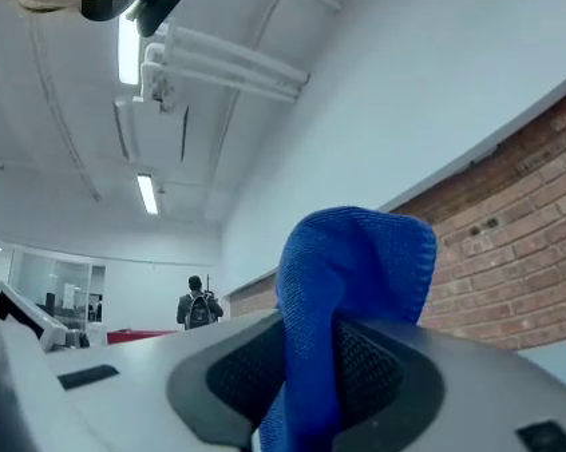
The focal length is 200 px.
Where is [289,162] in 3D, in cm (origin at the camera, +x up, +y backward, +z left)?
(56.2, -173.1, -5.4)

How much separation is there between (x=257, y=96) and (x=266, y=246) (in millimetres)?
1674

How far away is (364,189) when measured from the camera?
924 mm

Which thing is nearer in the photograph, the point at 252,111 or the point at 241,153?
the point at 252,111

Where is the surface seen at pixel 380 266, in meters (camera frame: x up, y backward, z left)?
(-0.021, -0.093, -0.049)

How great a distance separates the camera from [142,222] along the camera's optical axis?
4.303 meters

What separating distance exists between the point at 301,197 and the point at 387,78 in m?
0.960

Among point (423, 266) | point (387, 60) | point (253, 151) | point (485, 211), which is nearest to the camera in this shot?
point (423, 266)

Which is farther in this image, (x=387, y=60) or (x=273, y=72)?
(x=273, y=72)

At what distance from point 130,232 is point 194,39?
14.272 ft

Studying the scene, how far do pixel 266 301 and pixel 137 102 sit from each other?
8.327ft

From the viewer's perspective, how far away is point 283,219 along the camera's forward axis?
1761 millimetres

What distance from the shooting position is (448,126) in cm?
53.6

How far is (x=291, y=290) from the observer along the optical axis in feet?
0.315

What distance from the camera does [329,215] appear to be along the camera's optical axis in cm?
10.1

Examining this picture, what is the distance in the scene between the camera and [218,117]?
2.439 m

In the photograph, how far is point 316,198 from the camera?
4.302ft

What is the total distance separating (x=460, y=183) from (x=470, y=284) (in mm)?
393

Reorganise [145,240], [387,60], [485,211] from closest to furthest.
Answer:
[485,211] → [387,60] → [145,240]

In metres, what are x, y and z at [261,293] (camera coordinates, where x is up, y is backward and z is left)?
(-0.859, -2.525, 0.279)

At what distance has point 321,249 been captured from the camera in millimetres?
97

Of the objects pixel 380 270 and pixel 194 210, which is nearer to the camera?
pixel 380 270

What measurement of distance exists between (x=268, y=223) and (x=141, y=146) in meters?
1.812
